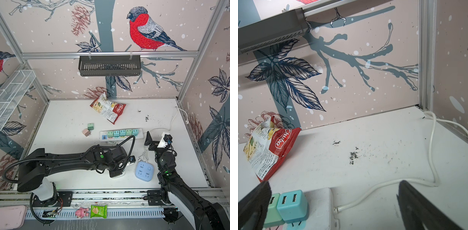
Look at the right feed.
Q1. Please estimate the fingertips' distance from the power strip seen at (320, 200). Use centimetres. Roughly is fine.
A1. 19 centimeters

